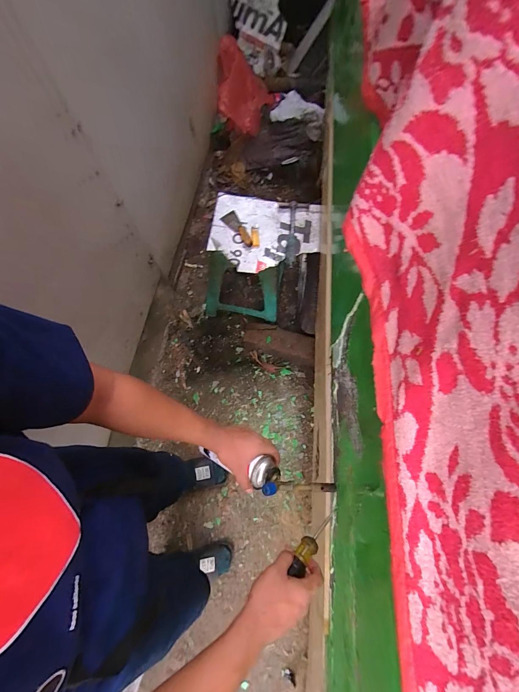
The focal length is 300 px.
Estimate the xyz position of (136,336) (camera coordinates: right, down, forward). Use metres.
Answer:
(-0.449, -0.033, 1.115)

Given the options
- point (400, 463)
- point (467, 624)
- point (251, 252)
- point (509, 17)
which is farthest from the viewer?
point (251, 252)

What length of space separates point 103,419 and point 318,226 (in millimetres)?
837

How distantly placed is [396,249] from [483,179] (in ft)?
0.329

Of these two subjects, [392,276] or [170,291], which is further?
[170,291]

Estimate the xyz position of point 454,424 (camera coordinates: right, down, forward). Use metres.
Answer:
(0.166, 0.067, 0.258)

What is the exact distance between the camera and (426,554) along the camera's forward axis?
0.271 metres

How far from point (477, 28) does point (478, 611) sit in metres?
0.408

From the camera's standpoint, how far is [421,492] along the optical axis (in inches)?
11.24

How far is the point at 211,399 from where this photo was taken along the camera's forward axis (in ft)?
4.248

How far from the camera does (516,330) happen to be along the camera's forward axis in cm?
19.9

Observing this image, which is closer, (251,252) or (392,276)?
(392,276)

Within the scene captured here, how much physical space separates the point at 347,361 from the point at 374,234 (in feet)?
0.813

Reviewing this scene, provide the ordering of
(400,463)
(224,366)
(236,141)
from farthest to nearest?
(236,141) > (224,366) > (400,463)

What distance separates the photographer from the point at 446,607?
0.248 meters

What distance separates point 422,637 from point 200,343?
1.212 m

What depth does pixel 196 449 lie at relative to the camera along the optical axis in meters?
1.226

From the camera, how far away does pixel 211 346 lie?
1.370 metres

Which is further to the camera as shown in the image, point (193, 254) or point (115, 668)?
point (193, 254)

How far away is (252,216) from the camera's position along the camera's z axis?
1.015 meters

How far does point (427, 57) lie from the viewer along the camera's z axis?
23.7 cm

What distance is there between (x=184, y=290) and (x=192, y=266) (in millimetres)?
128

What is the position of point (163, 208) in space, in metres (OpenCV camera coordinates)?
(-0.343, -0.490, 1.088)
